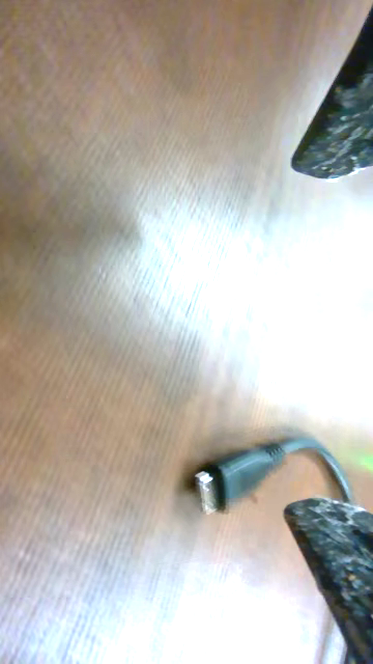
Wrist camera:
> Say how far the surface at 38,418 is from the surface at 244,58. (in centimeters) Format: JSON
{"estimate_cm": 16.3}
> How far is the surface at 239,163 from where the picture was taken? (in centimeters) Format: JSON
{"estimate_cm": 13.7}
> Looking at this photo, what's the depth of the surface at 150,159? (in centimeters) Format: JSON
{"estimate_cm": 10.6}
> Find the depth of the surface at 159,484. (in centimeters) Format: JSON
{"estimate_cm": 10.4}
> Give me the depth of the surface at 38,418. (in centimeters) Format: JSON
{"estimate_cm": 8.0}
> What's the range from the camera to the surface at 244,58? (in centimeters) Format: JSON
{"estimate_cm": 14.3}
